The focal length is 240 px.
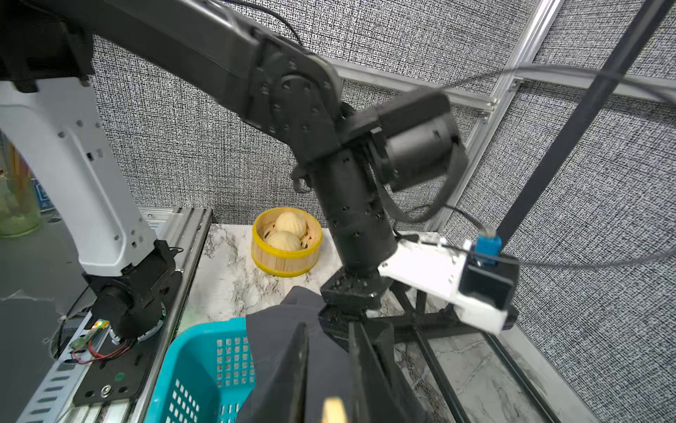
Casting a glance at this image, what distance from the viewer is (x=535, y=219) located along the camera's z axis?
57.8 cm

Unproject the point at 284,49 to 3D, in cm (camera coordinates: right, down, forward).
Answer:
(-3.1, -10.0, 16.2)

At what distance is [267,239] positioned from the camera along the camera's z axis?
546mm

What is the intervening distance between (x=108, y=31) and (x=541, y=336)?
842 mm

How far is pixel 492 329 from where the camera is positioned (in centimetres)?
16.0

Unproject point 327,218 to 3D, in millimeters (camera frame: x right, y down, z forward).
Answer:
(-2, 11, 214)

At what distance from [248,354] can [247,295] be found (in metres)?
0.160

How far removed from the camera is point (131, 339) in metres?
0.354

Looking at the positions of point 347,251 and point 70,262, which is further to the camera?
point 70,262

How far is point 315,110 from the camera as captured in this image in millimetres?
170

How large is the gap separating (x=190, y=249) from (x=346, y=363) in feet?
1.370

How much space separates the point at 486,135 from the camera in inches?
26.67

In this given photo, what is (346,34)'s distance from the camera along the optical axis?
0.514 metres

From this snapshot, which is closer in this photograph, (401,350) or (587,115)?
(587,115)

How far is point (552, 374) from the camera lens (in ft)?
1.536

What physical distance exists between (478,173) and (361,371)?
82.0 centimetres

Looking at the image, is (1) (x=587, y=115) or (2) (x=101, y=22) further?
(1) (x=587, y=115)

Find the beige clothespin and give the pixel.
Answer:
(333, 410)
